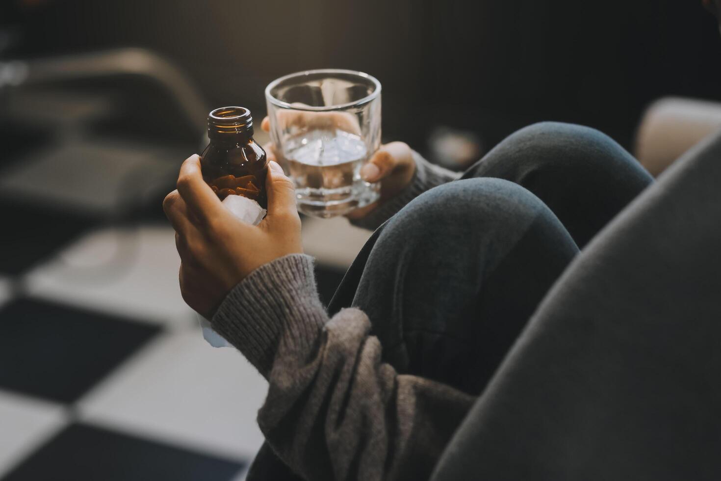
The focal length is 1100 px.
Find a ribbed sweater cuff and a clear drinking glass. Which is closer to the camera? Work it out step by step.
Ribbed sweater cuff: pixel (273, 311), depth ≈ 65.9 cm
Clear drinking glass: pixel (326, 137), depth ≈ 79.2 cm
Compare the depths: 65.9 < 79.2
Answer: ribbed sweater cuff
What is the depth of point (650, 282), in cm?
57.9
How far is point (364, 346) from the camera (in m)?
0.651
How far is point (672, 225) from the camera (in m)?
0.576
